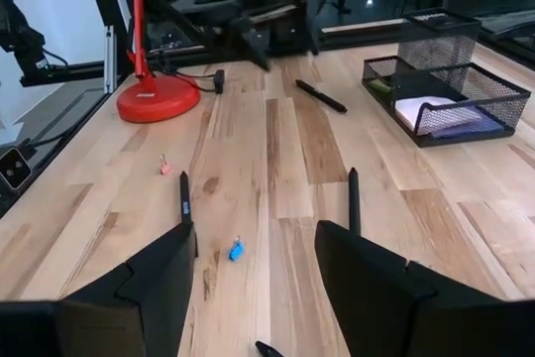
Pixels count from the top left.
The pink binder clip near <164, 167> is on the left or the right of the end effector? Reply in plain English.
The pink binder clip near <164, 167> lies to the gripper's left.
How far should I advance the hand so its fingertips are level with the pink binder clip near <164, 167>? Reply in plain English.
For the fingertips to be even with the pink binder clip near <164, 167>, the arm must advance 30.1 cm.
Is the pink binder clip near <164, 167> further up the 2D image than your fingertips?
Yes.
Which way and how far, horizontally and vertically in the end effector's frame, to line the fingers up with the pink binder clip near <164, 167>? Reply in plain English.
To center the pink binder clip near <164, 167> on the tool axis, the gripper moves 9.9 cm left and 7.7 cm down.
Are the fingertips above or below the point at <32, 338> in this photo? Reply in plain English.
In the photo, the fingertips are above the point at <32, 338>.
